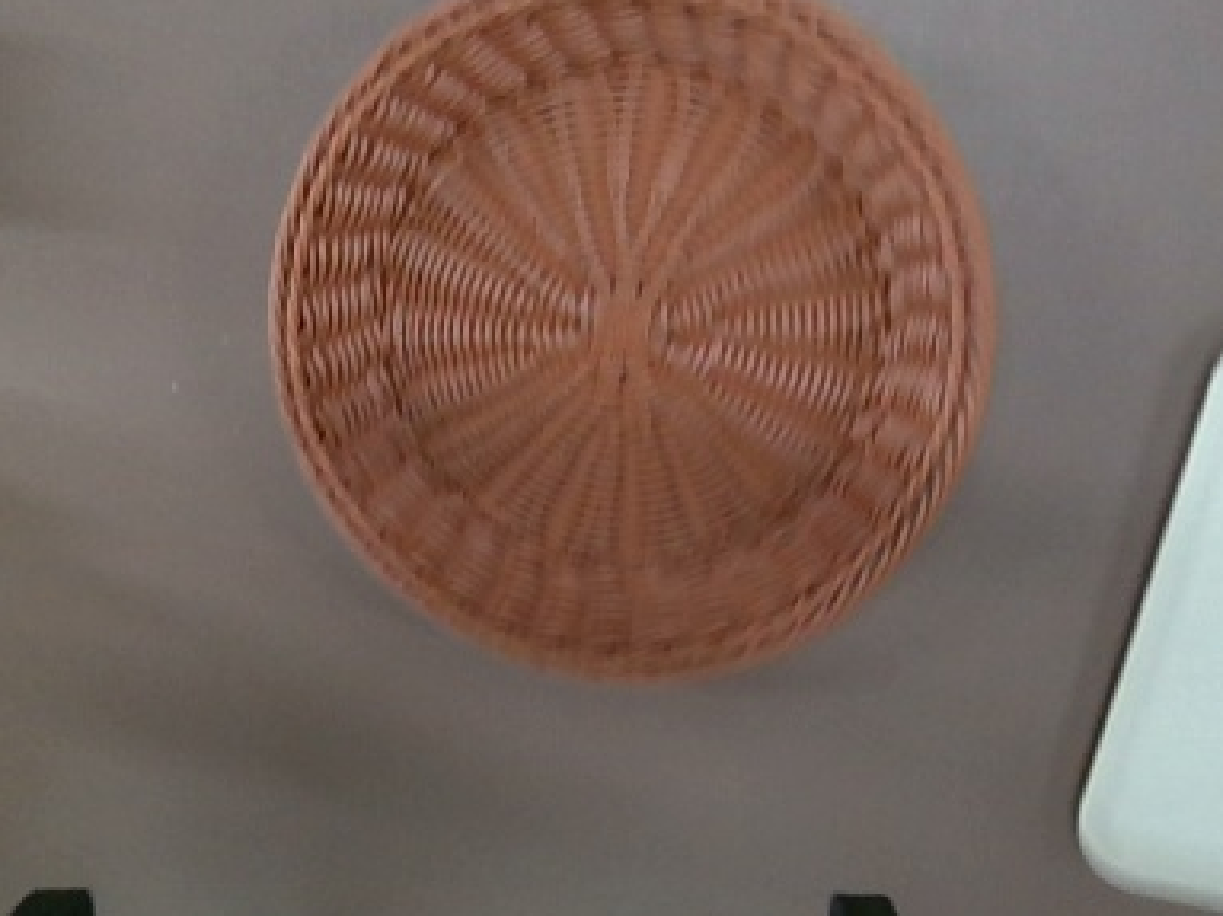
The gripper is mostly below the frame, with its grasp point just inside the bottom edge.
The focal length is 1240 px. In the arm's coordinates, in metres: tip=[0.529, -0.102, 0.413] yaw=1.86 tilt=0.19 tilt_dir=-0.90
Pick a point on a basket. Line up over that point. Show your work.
Basket: at (627, 314)
Spot straight below the gripper: (687, 424)
Gap right in the image ~ -0.027 m
Gap up in the image ~ 0.048 m
Image right, in the arm's axes = (cos(yaw), sin(yaw)) = (cos(1.86), sin(1.86)) = (-0.285, 0.958)
Image up, in the arm's axes = (-sin(yaw), cos(yaw)) = (-0.958, -0.285)
Move = gap right * image right + gap up * image up = -0.027 * (-0.285, 0.958) + 0.048 * (-0.958, -0.285) = (-0.038, -0.040) m
New position = tip + move = (0.529, -0.102) + (-0.038, -0.040) = (0.491, -0.142) m
Length of the move = sqrt((-0.038)**2 + (-0.040)**2) = 0.055 m
Lined up before moving (within 0.02 m)? 0.055 >= 0.02, so no
